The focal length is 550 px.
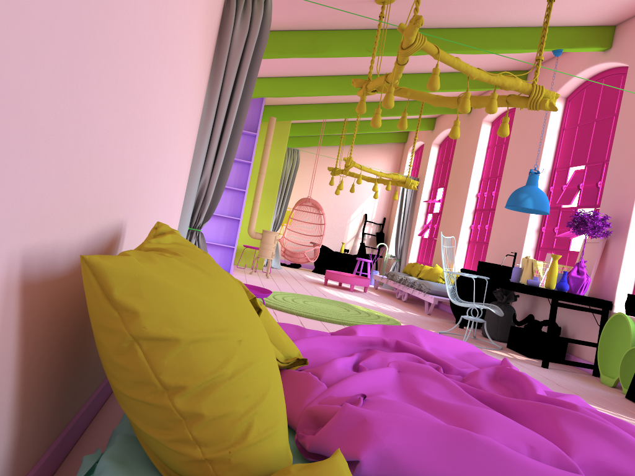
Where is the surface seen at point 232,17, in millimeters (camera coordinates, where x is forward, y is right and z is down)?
(4367, -672, -1806)

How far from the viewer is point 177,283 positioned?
1289mm

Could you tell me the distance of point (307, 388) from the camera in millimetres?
1934

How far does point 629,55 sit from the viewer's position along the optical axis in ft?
20.9

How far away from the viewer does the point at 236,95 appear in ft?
14.3

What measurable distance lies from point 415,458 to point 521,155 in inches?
304

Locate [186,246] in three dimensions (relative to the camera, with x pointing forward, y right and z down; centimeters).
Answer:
(176, -42, 1)

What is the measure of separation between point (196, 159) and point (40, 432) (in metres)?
3.02

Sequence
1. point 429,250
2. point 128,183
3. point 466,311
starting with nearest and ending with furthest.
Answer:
point 128,183 < point 466,311 < point 429,250

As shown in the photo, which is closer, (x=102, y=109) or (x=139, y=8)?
(x=102, y=109)

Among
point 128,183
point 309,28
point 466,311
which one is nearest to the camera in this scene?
point 128,183

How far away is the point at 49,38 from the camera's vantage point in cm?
106

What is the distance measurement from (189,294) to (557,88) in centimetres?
782

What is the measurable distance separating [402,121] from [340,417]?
4.24 meters

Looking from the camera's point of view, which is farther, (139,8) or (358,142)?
(358,142)

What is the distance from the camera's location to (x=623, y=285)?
5859mm

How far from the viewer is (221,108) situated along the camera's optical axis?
436 cm

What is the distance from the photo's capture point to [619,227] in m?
5.98

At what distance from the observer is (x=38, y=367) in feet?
4.55

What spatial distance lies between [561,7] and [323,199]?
360 inches

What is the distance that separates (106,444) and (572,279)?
5315mm

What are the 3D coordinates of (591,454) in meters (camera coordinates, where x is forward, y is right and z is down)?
(1.79, 0.89, 0.68)

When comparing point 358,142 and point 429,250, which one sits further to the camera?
point 358,142
